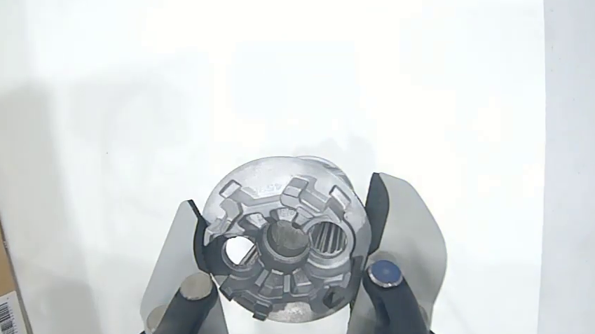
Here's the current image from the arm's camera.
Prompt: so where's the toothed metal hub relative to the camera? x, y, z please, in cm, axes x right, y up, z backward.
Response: (-0.2, -0.9, -10.0)

